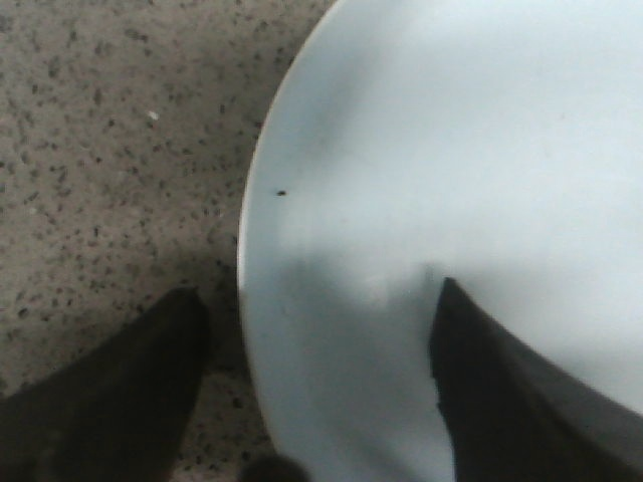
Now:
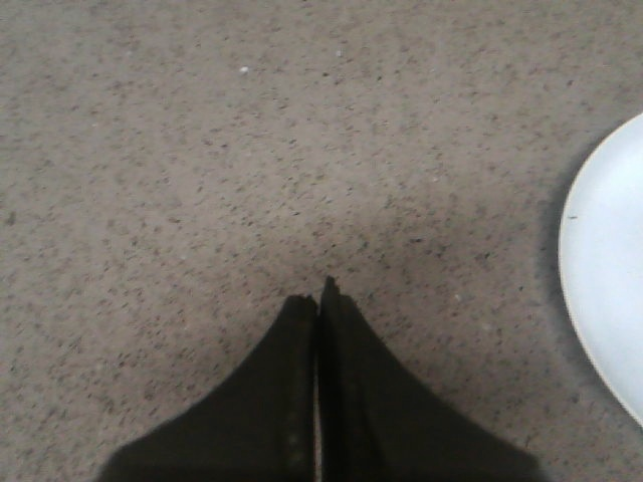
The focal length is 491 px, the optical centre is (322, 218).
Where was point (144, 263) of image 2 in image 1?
[73, 118]
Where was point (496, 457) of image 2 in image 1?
on the gripper
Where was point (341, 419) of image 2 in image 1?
on the gripper
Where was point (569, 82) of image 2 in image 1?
out of view
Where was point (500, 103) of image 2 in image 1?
out of view
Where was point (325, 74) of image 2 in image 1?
out of view
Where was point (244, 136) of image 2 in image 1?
out of view
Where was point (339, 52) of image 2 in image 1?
out of view
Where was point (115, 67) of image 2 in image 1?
out of view
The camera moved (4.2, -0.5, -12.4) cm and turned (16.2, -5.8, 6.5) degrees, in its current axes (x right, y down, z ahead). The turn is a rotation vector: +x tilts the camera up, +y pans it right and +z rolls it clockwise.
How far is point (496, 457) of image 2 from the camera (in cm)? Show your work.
In image 1: it moves with the camera, so can't triangulate
Depth by eye ≈ 6.0 cm
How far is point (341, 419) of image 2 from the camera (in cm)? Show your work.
In image 1: it moves with the camera, so can't triangulate
Depth by eye ≈ 8.0 cm
